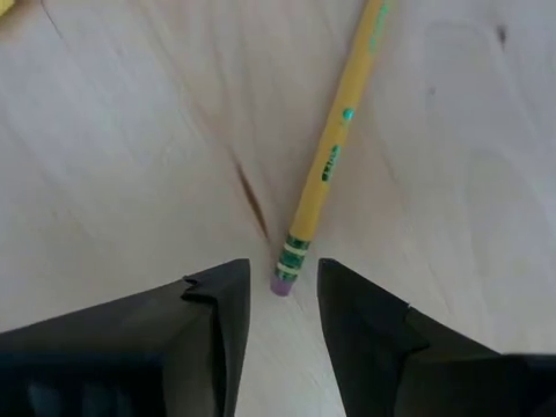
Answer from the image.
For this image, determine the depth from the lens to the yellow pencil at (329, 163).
0.114 meters
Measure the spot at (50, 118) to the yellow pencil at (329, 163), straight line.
0.084 meters
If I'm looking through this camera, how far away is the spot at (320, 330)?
0.131 meters
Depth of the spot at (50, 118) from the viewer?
0.105 meters
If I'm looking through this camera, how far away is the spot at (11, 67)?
0.101 meters
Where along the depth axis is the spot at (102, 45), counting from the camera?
0.102 meters
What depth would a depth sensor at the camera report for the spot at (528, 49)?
0.114 meters
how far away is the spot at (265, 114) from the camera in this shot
0.111 meters
